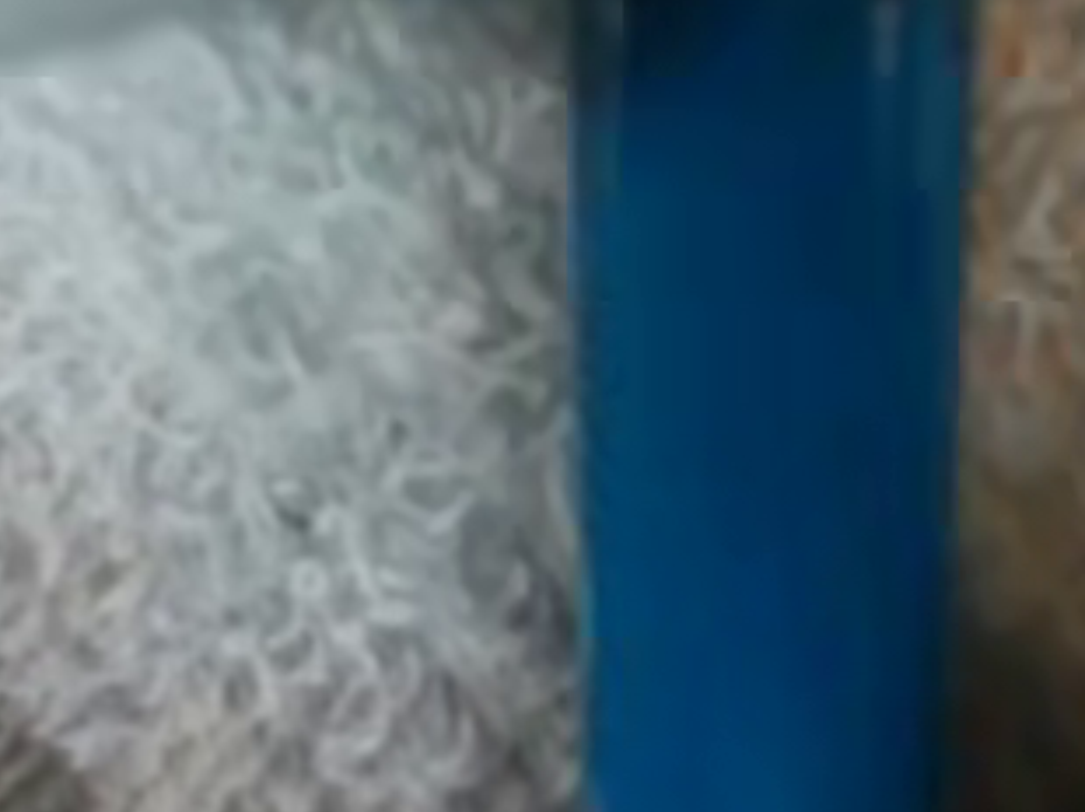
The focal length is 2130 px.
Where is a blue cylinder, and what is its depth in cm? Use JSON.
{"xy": [775, 40], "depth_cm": 7.4}
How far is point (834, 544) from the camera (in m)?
0.080
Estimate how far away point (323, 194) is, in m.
0.110
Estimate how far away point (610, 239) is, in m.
0.079
